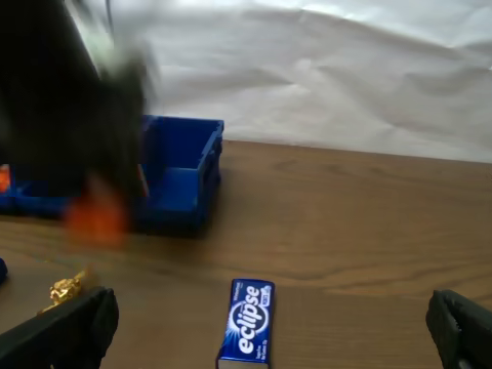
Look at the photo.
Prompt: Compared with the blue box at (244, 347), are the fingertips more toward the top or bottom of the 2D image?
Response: top

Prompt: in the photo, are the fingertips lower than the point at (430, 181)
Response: yes

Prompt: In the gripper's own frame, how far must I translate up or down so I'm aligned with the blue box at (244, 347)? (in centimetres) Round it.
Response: down: 14 centimetres

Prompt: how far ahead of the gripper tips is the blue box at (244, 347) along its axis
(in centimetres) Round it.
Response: ~9 centimetres

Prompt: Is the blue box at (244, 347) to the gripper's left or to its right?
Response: left

